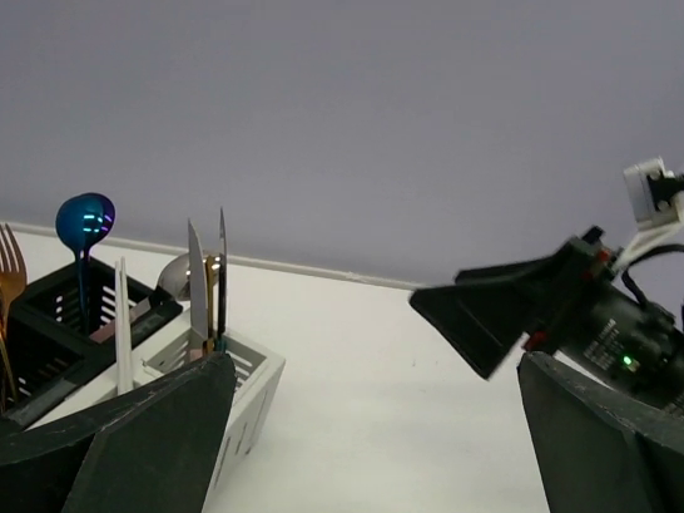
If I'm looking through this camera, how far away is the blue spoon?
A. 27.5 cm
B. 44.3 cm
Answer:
B
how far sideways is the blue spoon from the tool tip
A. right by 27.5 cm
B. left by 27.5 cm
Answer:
B
